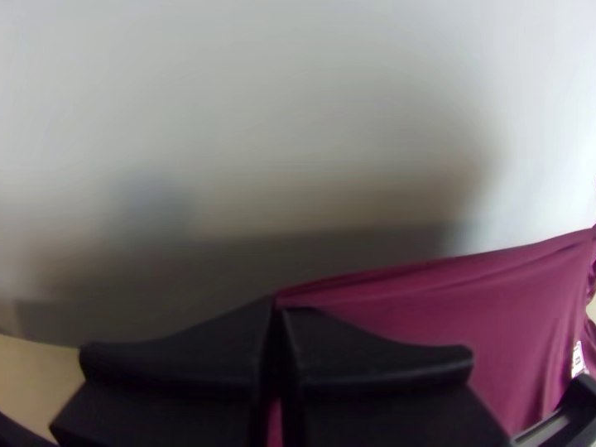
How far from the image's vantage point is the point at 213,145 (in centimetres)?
17.9

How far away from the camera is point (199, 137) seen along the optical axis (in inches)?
6.90

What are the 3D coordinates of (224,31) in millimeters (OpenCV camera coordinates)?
(-43, -121, 145)

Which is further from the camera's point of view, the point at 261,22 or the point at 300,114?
the point at 300,114

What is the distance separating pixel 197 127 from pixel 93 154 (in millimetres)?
83

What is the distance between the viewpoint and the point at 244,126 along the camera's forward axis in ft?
0.583

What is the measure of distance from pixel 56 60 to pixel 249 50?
143 millimetres

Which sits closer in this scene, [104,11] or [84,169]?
[104,11]

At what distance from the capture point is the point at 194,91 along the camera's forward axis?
16.0cm

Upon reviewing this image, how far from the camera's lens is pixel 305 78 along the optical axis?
16.9 cm

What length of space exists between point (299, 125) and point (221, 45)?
0.244 feet

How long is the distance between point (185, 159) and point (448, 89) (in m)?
0.207

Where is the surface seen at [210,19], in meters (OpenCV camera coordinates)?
(-0.051, -0.128, 0.139)

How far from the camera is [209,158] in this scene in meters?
0.183

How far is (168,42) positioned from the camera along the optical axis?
0.140 metres

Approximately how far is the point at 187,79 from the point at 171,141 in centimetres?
4.3

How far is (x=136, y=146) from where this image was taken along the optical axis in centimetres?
16.8

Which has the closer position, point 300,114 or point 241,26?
point 241,26

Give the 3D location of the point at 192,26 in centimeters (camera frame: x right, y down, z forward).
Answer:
(-6.3, -12.5, 13.9)

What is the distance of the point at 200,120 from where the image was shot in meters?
0.170
